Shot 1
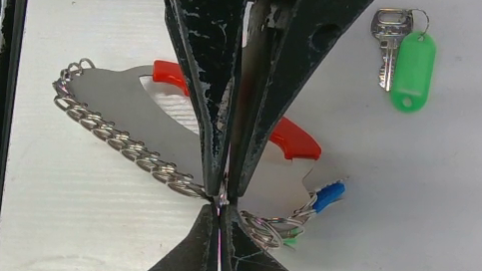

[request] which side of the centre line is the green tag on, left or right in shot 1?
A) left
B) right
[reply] B)
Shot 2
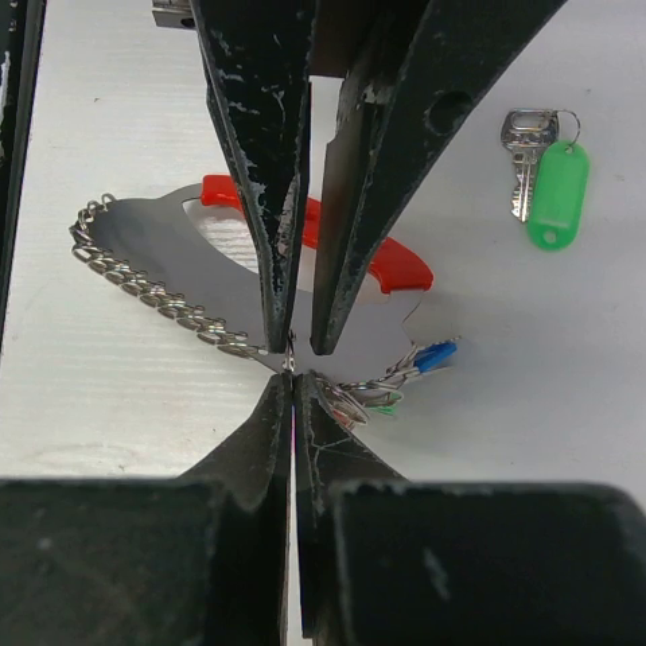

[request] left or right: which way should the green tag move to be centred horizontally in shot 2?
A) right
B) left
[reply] B)
